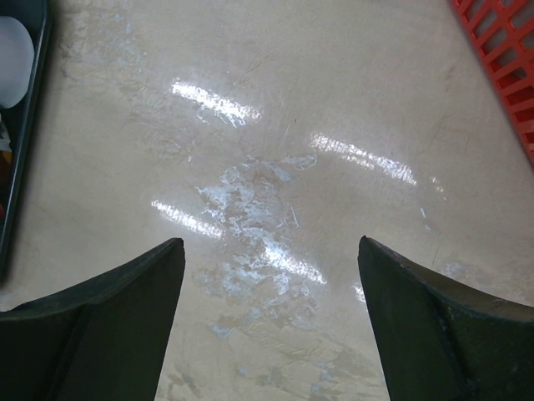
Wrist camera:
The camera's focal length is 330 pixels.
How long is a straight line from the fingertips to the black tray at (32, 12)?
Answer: ~0.351 meters.
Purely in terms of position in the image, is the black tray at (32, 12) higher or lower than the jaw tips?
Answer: Higher.
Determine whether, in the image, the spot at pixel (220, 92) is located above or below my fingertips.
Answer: Above.
